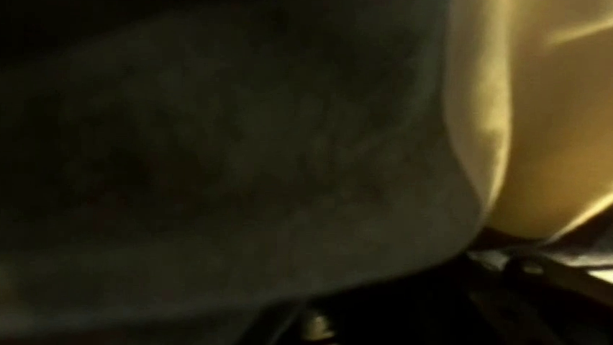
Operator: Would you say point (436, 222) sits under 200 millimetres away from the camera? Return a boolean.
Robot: true
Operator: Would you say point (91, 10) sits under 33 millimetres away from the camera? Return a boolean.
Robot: false
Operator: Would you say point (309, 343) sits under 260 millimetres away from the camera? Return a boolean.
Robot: true
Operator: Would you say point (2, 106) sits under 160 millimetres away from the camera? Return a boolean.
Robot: true
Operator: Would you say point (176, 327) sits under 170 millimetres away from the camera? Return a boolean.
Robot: true
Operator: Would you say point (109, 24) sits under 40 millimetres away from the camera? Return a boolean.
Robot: false
